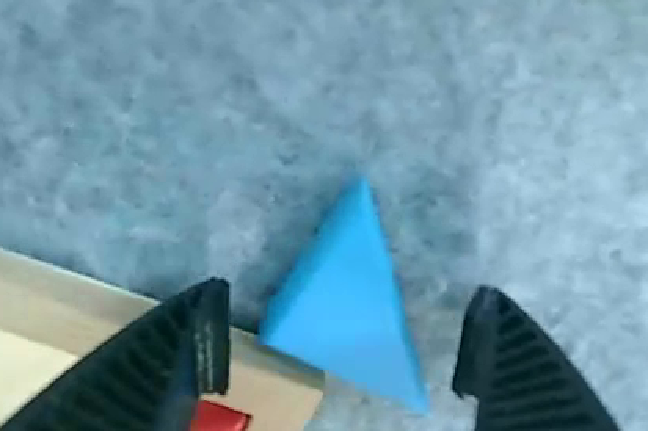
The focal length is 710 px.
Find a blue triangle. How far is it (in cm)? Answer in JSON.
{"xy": [336, 314], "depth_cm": 11.3}
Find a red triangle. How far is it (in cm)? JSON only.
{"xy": [217, 427], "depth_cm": 12.1}
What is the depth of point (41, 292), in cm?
11.8
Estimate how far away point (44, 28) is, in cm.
10.5
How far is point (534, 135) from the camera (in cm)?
11.1
